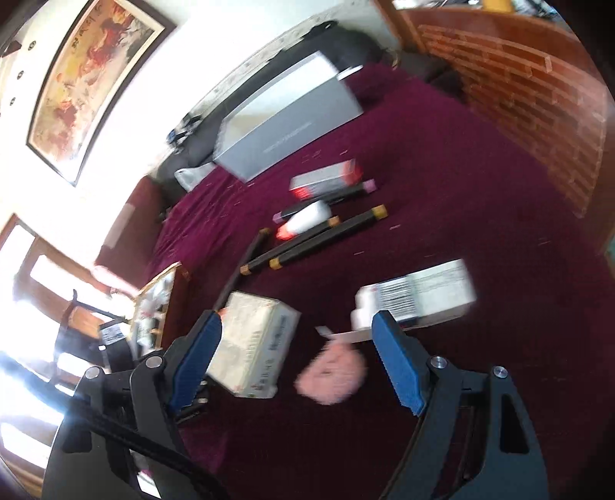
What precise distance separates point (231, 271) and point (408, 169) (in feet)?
0.98

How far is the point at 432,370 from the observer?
0.07m

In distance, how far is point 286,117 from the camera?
0.36 meters

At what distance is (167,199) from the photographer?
1.67 meters

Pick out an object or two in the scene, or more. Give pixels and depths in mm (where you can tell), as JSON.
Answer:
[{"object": "large framed painting", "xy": [88, 81]}, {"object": "pink fluffy ball", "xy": [331, 379], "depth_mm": 163}]

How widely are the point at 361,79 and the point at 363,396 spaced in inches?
24.15

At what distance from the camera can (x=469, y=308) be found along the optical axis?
146 mm

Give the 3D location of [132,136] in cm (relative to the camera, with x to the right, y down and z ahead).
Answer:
(-133.8, -96.0, 142.9)

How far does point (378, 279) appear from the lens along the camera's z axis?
0.698 ft

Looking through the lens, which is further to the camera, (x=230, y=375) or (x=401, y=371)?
(x=230, y=375)

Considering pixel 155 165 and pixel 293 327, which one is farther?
pixel 155 165

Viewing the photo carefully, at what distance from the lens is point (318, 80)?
0.44m

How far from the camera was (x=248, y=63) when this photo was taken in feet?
3.93

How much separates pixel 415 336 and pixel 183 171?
1486 millimetres

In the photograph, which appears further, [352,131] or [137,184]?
[137,184]

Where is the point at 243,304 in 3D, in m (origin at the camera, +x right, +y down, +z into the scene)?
(-0.055, 0.055, 0.246)

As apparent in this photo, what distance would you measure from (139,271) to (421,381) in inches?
67.54

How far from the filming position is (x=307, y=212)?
286 millimetres
